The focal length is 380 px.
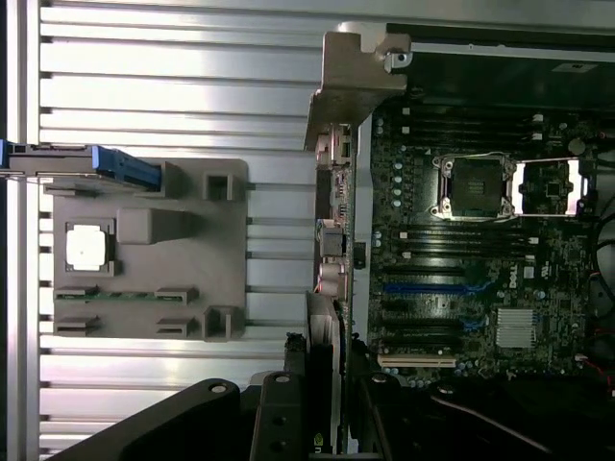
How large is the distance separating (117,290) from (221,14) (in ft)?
1.112

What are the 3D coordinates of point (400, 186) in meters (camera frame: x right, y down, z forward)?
(0.105, -0.054, 0.423)

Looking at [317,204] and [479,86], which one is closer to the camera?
[479,86]

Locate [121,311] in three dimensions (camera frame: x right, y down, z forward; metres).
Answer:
(-0.213, 0.089, 0.433)

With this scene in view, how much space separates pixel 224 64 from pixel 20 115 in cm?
23.9

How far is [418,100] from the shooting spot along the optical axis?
411 mm

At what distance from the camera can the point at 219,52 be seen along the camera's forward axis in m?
0.433

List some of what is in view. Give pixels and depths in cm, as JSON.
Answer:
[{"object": "gpu", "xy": [326, 331], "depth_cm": 13.6}, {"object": "motherboard", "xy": [480, 250], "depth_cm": 42.9}, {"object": "tray", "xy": [143, 217], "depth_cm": 29.3}]

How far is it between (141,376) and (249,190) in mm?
255

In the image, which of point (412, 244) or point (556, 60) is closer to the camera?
point (556, 60)

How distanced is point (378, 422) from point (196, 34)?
0.464 metres

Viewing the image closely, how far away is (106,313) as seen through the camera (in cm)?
43.3

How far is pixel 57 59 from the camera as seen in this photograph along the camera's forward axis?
0.426 meters

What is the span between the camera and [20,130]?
1.400 ft

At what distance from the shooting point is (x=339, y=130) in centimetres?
13.9

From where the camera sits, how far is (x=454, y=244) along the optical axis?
42.8cm

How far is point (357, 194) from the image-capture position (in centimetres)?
27.2

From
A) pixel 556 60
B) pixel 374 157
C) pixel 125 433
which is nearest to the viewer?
pixel 125 433
